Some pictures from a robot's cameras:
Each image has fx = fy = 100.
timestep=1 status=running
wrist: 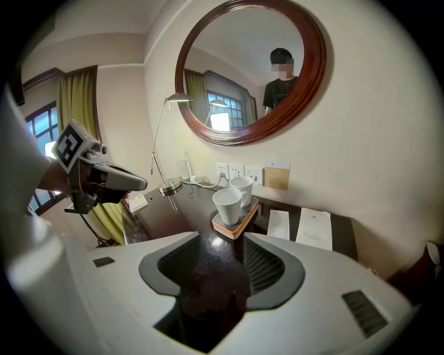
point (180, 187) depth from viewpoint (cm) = 72.4
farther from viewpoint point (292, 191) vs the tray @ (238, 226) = point (292, 191)
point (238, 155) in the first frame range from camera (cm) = 48.6
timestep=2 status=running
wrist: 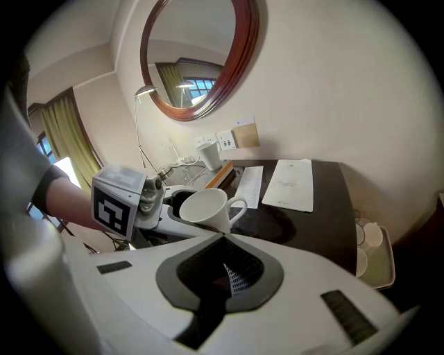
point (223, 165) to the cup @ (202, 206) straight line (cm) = 24.0
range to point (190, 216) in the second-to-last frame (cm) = 43.2
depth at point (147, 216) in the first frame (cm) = 45.1
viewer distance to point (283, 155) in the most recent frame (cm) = 35.8
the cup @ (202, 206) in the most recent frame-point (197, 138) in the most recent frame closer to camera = cup @ (202, 206) in the most recent frame
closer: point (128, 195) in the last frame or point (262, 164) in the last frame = point (128, 195) in the last frame
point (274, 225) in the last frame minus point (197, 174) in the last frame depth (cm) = -33.6
